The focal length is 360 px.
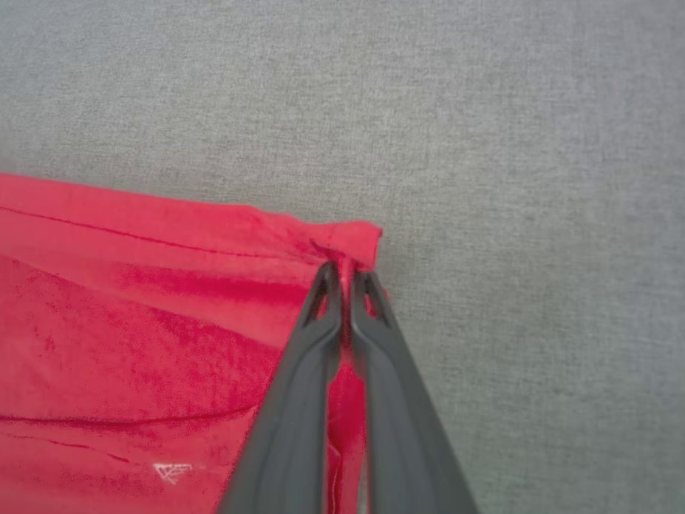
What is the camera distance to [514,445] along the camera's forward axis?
14.2cm

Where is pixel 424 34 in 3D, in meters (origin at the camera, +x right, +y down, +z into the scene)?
(0.043, -0.116, 0.185)

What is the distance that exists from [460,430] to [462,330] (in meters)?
0.040

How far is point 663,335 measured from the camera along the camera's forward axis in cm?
13.8

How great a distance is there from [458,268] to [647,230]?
7.9 cm

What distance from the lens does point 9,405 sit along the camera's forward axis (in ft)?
0.610

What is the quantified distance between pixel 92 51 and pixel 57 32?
1.91 inches

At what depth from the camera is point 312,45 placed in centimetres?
19.6

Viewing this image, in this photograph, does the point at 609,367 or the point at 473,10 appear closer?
the point at 609,367

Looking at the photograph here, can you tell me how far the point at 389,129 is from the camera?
17.4 cm

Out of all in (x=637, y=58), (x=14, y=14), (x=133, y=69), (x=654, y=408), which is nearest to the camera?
(x=654, y=408)

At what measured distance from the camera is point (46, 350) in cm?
18.9

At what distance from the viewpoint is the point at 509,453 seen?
142 millimetres

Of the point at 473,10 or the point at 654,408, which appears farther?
the point at 473,10

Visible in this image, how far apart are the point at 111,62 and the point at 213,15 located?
73 millimetres

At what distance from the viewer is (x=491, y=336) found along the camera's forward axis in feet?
0.489

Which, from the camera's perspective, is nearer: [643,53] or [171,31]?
[643,53]

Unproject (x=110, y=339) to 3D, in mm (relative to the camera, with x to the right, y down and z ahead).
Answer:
(-120, 43, 184)

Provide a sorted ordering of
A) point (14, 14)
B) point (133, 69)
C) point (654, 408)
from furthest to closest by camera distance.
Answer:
point (14, 14)
point (133, 69)
point (654, 408)

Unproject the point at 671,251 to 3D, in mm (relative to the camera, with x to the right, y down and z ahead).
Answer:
(134, -2, 143)

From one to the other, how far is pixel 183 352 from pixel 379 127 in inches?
5.74

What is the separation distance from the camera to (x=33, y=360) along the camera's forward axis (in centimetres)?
18.9

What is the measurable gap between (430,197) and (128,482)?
0.192 m
